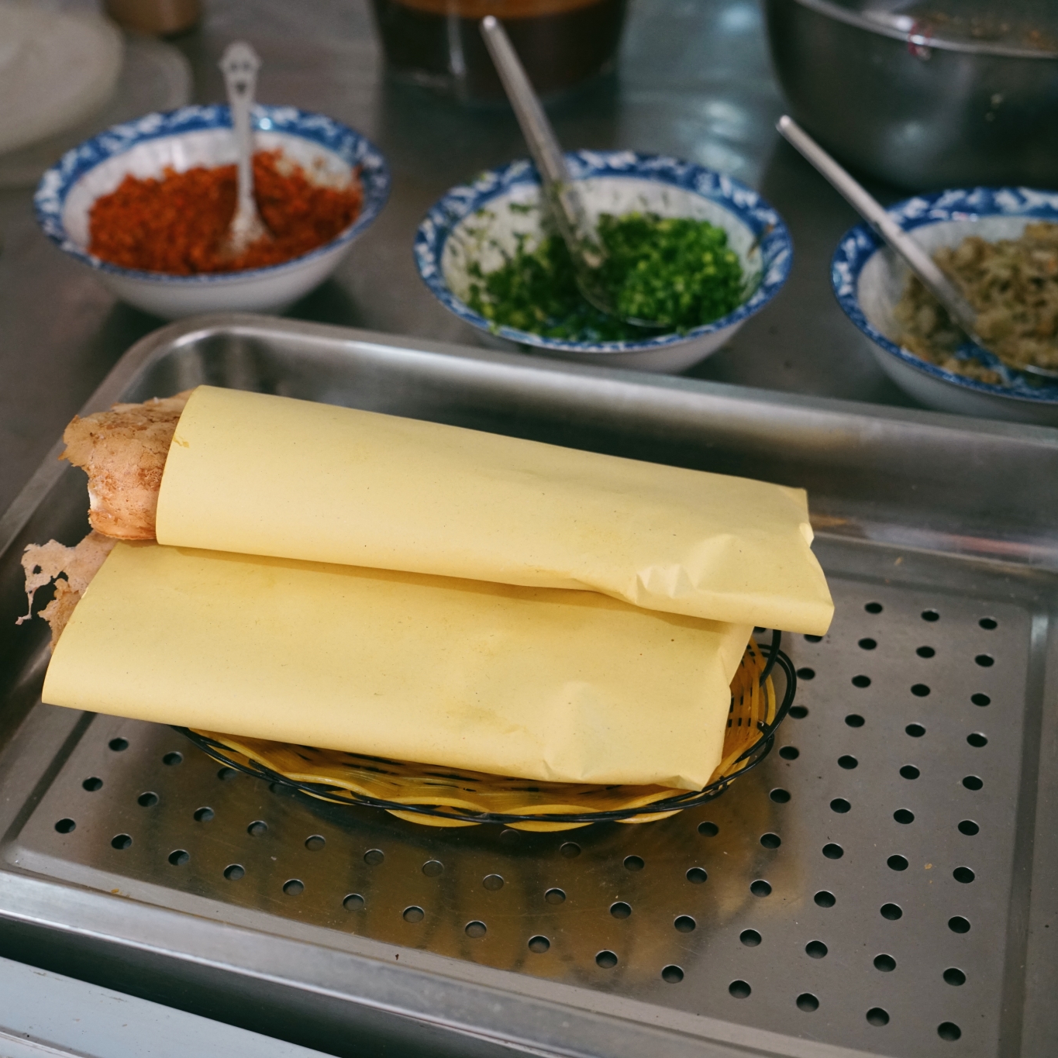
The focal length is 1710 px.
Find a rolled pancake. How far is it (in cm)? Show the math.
Pixel: (399, 666)
Edge pixels: (66, 628), (728, 704)
Apparent span = sqrt((728 - 66)^2 + (704 - 628)^2) = 666 px
True span ≈ 20.3 cm
Distance from the camera = focal length * true span / apparent span = 1710 * 20.3 / 666 = 52.1 cm
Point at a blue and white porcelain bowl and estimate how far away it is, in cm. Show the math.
Pixel: (611, 192)
Edge pixels: (418, 236), (790, 249)
Apparent span = sqrt((790 - 418)^2 + (249 - 236)^2) = 372 px
True span ≈ 15.5 cm
Distance from the camera = focal length * true span / apparent span = 1710 * 15.5 / 372 = 71.2 cm
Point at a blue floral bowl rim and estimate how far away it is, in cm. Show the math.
Pixel: (607, 167)
Edge pixels: (416, 240), (788, 233)
Apparent span = sqrt((788 - 416)^2 + (240 - 233)^2) = 372 px
True span ≈ 15.4 cm
Distance from the camera = focal length * true span / apparent span = 1710 * 15.4 / 372 = 70.8 cm
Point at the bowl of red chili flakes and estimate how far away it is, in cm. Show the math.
Pixel: (191, 203)
Edge pixels: (39, 219), (384, 194)
Apparent span = sqrt((384 - 39)^2 + (219 - 194)^2) = 346 px
True span ≈ 15.0 cm
Distance from the camera = focal length * true span / apparent span = 1710 * 15.0 / 346 = 74.1 cm
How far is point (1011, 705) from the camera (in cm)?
57.0
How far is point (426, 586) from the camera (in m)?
0.54
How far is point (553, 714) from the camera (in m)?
0.51
